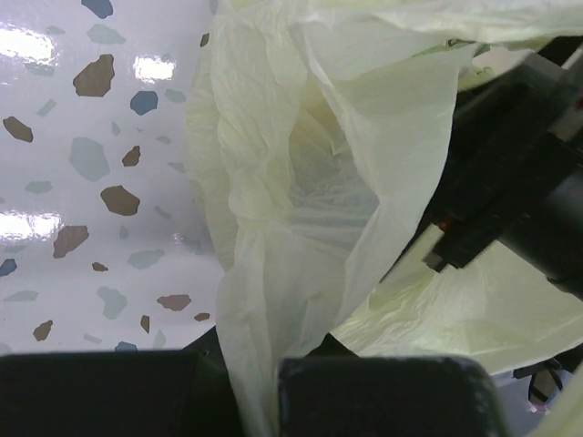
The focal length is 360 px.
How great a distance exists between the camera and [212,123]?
21.7cm

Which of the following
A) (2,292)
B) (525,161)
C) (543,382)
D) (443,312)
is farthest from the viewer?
(543,382)

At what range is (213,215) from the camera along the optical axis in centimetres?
22.7

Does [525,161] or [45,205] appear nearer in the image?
[525,161]

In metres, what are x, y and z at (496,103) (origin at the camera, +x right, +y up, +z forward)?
(0.064, 0.038, 0.112)

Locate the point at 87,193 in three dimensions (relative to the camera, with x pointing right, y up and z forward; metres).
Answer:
(-0.116, 0.015, 0.194)

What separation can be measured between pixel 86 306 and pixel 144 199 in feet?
0.232

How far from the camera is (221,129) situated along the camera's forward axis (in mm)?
212

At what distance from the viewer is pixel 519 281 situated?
250mm

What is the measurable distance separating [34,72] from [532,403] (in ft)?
2.142

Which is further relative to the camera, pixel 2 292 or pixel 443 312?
pixel 443 312

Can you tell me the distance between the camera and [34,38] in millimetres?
170

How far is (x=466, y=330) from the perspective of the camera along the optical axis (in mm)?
254

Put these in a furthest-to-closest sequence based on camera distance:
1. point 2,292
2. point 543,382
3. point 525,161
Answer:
point 543,382
point 2,292
point 525,161

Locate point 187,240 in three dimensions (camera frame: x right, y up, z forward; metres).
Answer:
(-0.070, -0.012, 0.226)

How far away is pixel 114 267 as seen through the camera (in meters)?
0.209

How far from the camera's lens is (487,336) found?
0.827ft

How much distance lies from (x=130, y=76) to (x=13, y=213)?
0.308ft

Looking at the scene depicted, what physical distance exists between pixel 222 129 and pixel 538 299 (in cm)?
24.4

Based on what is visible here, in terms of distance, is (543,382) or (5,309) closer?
(5,309)

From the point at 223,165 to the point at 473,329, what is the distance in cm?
20.8

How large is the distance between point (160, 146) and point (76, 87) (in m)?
0.049

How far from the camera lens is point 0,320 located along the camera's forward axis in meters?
0.188
